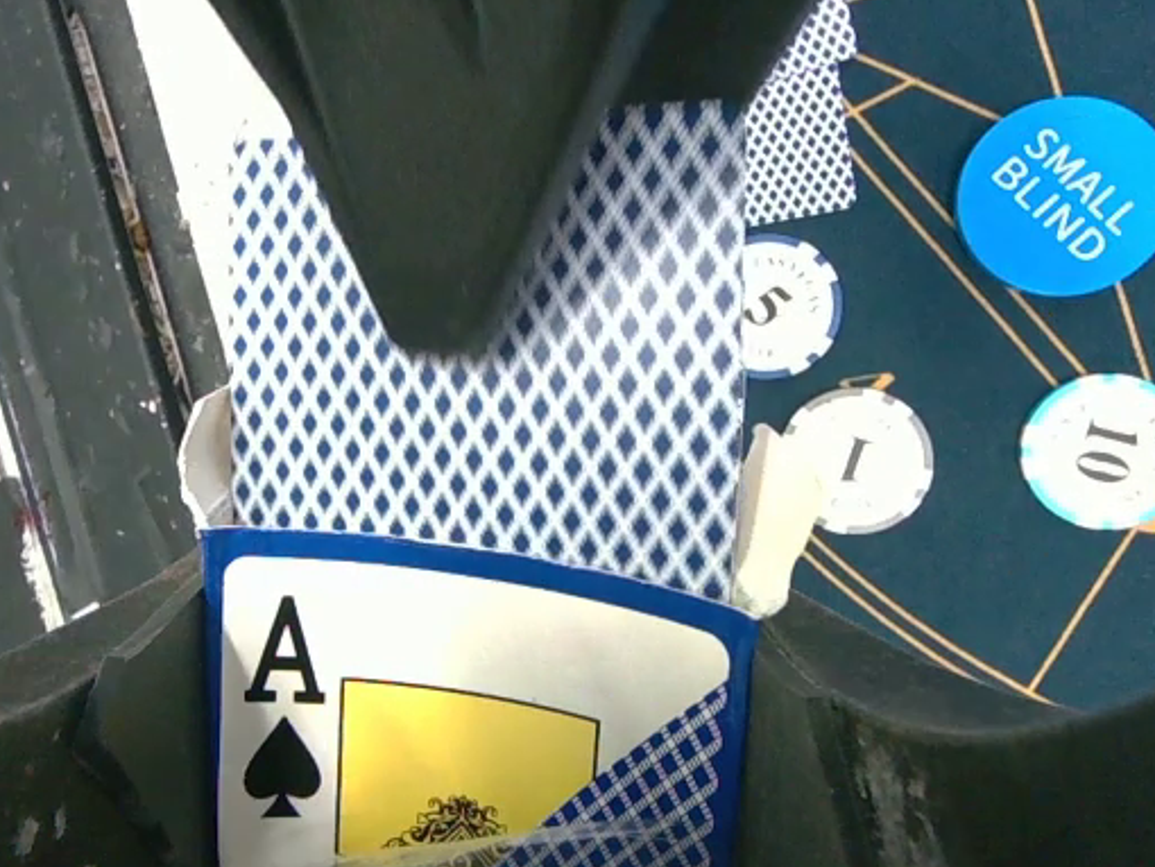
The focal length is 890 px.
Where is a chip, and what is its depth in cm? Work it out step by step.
Position in the image: (1110, 447)
Edges: (1109, 374), (1109, 528)
Size in pixels = 528 - 374 = 154 px
Real size ≈ 4.0 cm
Depth = focal length · real size / size in pixels = 890 · 4.0 / 154 = 23.1 cm
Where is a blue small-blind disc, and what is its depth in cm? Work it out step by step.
Position in the image: (1072, 182)
Edges: (1066, 98), (1066, 295)
Size in pixels = 295 - 98 = 197 px
Real size ≈ 5.0 cm
Depth = focal length · real size / size in pixels = 890 · 5.0 / 197 = 22.6 cm
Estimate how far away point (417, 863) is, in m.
0.104
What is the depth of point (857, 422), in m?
0.240
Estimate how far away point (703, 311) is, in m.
0.092
